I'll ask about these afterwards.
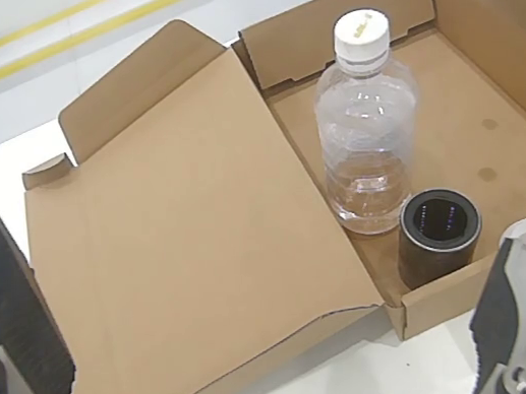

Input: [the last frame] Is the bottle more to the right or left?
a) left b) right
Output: b
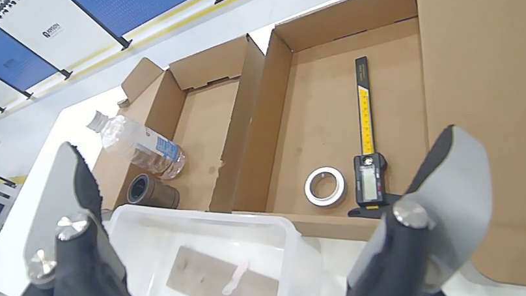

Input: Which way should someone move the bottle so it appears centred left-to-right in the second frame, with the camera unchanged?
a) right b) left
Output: a
